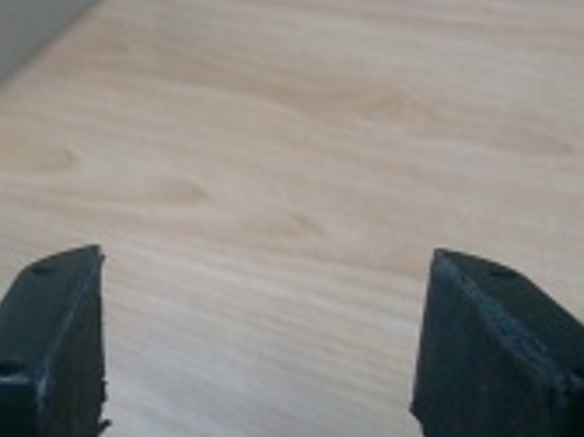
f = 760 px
Q: Which one is less deep in the scene, the spot at (305, 393) or the spot at (211, 82)?
A: When the spot at (305, 393) and the spot at (211, 82) are compared by distance to the camera, the closer is the spot at (305, 393).
Q: Which is the far one, the spot at (557, 47) or the spot at (337, 201)?
A: Between the spot at (557, 47) and the spot at (337, 201), the more distant from the lens is the spot at (557, 47).
Q: Find the distance between the spot at (120, 305) and the camera. Measure in cm.
A: Looking through the camera, the spot at (120, 305) is about 20.6 cm away.
Q: depth of the spot at (120, 124)
Measure in cm.
A: Seen from the camera, the spot at (120, 124) lies at a depth of 26.1 cm.
Q: What distance is the spot at (319, 417) from the camera at? Measure in cm.
A: The distance from the camera to the spot at (319, 417) comes out to 18.1 cm.
Q: What's the 3D distance the spot at (319, 417) to the spot at (211, 82)? Measure in cm.
A: A string stretched from the spot at (319, 417) to the spot at (211, 82) would measure 13.9 cm.
